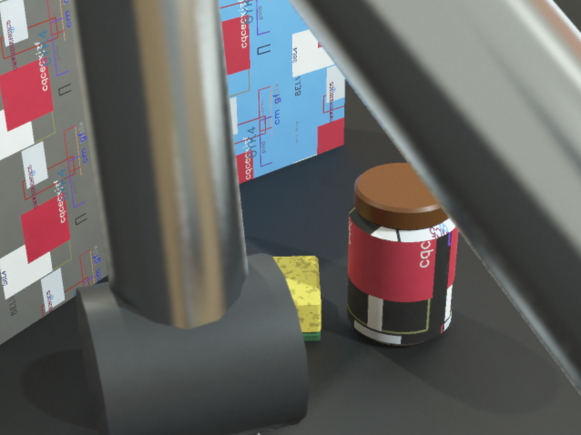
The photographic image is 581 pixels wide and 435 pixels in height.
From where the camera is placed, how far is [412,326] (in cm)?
63.8

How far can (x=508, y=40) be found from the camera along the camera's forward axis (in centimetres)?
23.4

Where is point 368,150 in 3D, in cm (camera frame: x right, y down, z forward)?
(6.7, -5.7, 89.1)

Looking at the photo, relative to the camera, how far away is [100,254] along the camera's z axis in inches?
28.02

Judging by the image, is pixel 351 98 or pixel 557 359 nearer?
pixel 557 359

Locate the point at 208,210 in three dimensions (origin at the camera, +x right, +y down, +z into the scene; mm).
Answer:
(-28, -2, 359)

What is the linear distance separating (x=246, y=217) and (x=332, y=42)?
0.538 metres

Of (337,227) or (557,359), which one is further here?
(337,227)

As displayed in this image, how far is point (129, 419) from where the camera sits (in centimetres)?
35.9

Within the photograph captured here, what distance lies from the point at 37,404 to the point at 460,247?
12.60 inches

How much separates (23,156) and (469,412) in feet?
0.998

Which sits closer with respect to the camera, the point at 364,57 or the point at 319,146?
the point at 364,57

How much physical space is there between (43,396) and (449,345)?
25.0 centimetres

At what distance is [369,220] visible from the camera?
2.018 ft

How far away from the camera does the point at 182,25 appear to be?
13.37 inches

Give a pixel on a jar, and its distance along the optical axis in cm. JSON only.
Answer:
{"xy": [399, 258], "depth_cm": 61.4}

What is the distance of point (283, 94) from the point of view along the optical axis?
32.74 inches

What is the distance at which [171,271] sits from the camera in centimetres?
35.9
